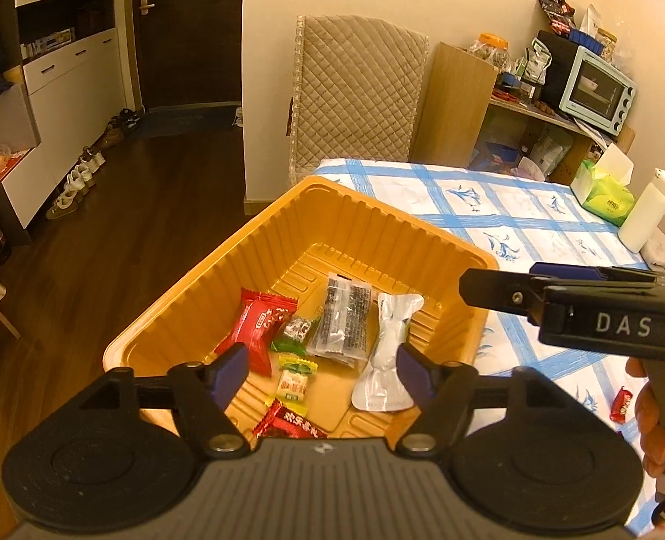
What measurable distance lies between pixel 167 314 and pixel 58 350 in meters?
1.226

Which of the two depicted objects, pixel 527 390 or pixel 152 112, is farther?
pixel 152 112

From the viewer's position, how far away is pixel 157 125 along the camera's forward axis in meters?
2.203

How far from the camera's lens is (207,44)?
2.060m

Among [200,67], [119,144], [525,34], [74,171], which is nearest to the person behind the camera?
[525,34]

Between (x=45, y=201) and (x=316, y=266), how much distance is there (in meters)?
2.017

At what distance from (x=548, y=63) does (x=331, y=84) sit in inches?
34.33

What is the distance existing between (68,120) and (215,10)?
4.584 ft

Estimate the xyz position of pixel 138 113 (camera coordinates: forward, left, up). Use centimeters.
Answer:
(228.5, 169.7, 138.3)

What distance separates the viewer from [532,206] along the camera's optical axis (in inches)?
19.77

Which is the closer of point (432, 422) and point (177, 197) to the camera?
point (432, 422)

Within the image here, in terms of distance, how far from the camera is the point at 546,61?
2.895 feet

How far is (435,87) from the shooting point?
43.20 inches

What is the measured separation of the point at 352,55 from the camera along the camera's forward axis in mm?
872

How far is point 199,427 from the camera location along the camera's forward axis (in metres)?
0.063

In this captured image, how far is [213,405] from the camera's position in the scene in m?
0.074

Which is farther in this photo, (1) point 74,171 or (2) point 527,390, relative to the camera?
(1) point 74,171

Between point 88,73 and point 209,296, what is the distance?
242.7 cm

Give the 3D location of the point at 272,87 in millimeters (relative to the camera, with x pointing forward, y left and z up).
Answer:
(1097, 222, 694)

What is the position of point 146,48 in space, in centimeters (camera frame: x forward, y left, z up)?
(198.2, 156.1, 188.7)

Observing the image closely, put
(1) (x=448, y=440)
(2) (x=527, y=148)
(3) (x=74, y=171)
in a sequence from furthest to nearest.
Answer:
1. (3) (x=74, y=171)
2. (2) (x=527, y=148)
3. (1) (x=448, y=440)

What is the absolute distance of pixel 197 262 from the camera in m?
1.317

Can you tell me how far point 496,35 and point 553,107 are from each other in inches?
14.65
